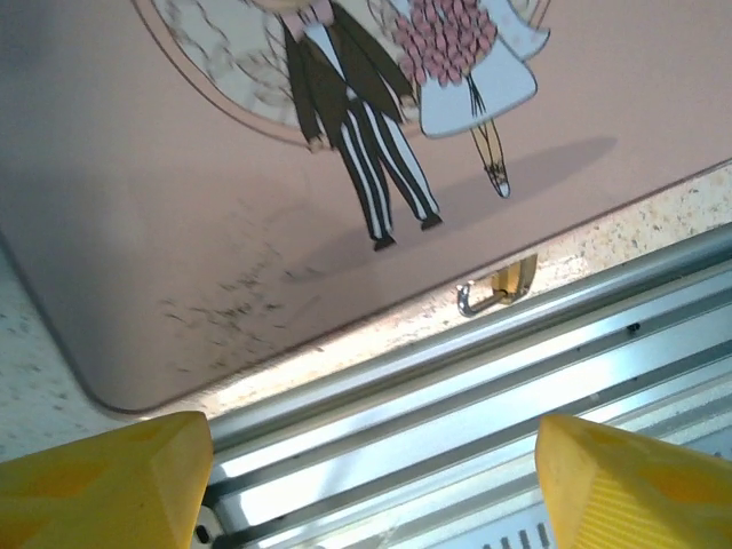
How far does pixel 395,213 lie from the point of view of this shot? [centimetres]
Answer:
13 cm
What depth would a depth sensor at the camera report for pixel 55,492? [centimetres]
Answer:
6 cm
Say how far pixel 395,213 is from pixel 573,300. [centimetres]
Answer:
15 cm
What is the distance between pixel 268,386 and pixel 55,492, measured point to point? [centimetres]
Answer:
15 cm
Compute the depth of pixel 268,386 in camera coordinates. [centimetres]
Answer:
22 cm
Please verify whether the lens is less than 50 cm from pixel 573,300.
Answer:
yes
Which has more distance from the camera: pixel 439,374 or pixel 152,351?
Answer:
pixel 439,374
